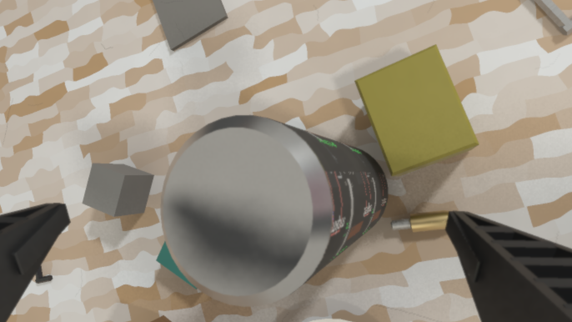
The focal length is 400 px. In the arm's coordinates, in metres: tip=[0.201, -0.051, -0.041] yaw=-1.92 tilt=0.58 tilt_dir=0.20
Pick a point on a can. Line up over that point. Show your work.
Can: at (265, 207)
Where the gripper would land: (268, 214)
Gap right in the picture ≈ -0.001 m
Gap up in the picture ≈ 0.002 m
Picture right, in the arm's axes = (cos(yaw), sin(yaw)) = (cos(-1.92), sin(-1.92)) = (-0.342, -0.940)
Picture up, in the arm's axes = (-sin(yaw), cos(yaw)) = (0.940, -0.342)
Move = gap right × picture right + gap up × picture up = -0.001 × (-0.342, -0.940) + 0.002 × (0.940, -0.342) = (0.002, 0.000) m
Target = tip + move = (0.201, -0.051) + (0.002, 0.000) = (0.203, -0.051) m
Length of the move = √(0.002² + 0.000²) = 0.002 m
Lined up to begin with (within 0.02 m)? 0.002 < 0.02, so yes
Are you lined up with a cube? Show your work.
Cube: at (117, 189)
Where the gripper would land: (268, 214)
Gap right in the picture ≈ -0.150 m
Gap up in the picture ≈ -0.003 m
Picture right, in the arm's axes = (cos(yaw), sin(yaw)) = (cos(-1.92), sin(-1.92)) = (-0.342, -0.940)
Picture up, in the arm's axes = (-sin(yaw), cos(yaw)) = (0.940, -0.342)
Move = gap right × picture right + gap up × picture up = -0.150 × (-0.342, -0.940) + (-0.003) × (0.940, -0.342) = (0.048, 0.142) m
Target = tip + move = (0.201, -0.051) + (0.048, 0.142) = (0.249, 0.091) m
Length of the move = √(0.048² + 0.142²) = 0.150 m
Lined up (within 0.02 m)? 0.150 ≥ 0.02, so no
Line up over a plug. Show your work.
Plug: at (423, 221)
Where the gripper would land: (268, 214)
Gap right in the picture ≈ 0.035 m
Gap up in the picture ≈ -0.014 m
Picture right, in the arm's axes = (cos(yaw), sin(yaw)) = (cos(-1.92), sin(-1.92)) = (-0.342, -0.940)
Picture up, in the arm's axes = (-sin(yaw), cos(yaw)) = (0.940, -0.342)
Move = gap right × picture right + gap up × picture up = 0.035 × (-0.342, -0.940) + (-0.014) × (0.940, -0.342) = (-0.025, -0.028) m
Target = tip + move = (0.201, -0.051) + (-0.025, -0.028) = (0.176, -0.079) m
Length of the move = √((-0.025)² + (-0.028)²) = 0.038 m
Lined up to begin with (within 0.02 m)? 0.038 ≥ 0.02, so no
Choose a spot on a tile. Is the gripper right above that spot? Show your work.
Tile: at (188, 4)
Where the gripper would land: (268, 214)
Gap right in the picture ≈ -0.119 m
Gap up in the picture ≈ 0.123 m
Picture right, in the arm's axes = (cos(yaw), sin(yaw)) = (cos(-1.92), sin(-1.92)) = (-0.342, -0.940)
Picture up, in the arm's axes = (-sin(yaw), cos(yaw)) = (0.940, -0.342)
Move = gap right × picture right + gap up × picture up = -0.119 × (-0.342, -0.940) + 0.123 × (0.940, -0.342) = (0.156, 0.070) m
Target = tip + move = (0.201, -0.051) + (0.156, 0.070) = (0.357, 0.019) m
Length of the move = √(0.156² + 0.070²) = 0.171 m
Lined up (within 0.02 m)? 0.171 ≥ 0.02, so no
